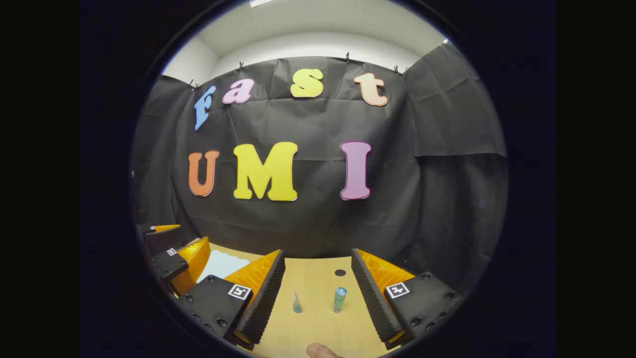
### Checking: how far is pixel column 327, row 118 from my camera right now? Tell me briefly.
It's roughly 30.3in from the lens.

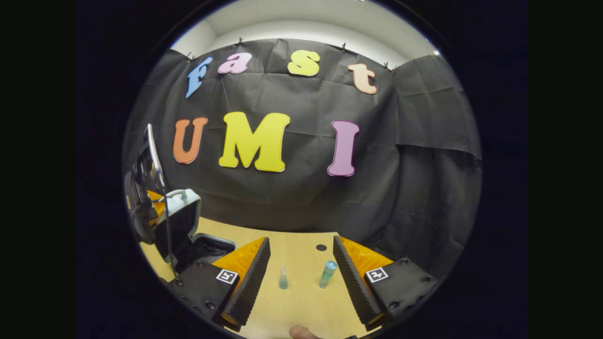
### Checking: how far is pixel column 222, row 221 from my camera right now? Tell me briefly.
It's roughly 28.4in from the lens.

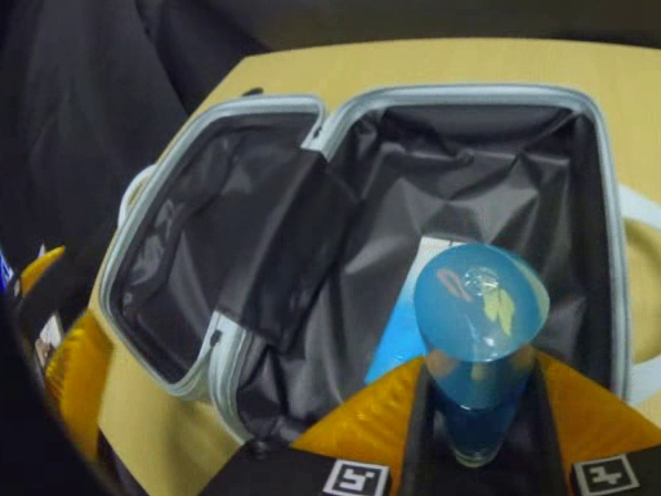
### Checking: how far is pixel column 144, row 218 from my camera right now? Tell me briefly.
It's roughly 16.5in from the lens.

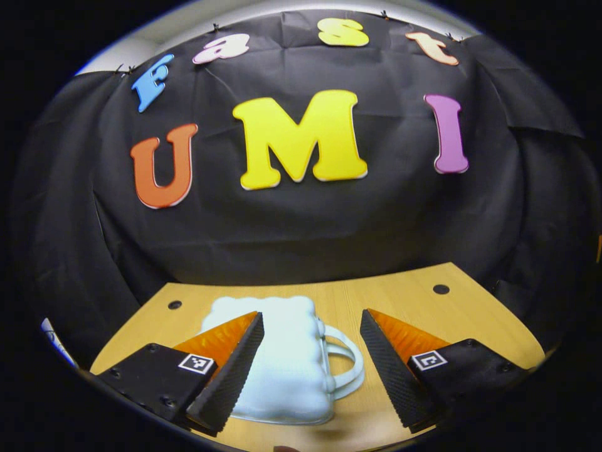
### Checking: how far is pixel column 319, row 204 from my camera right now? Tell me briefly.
It's roughly 22.5in from the lens.

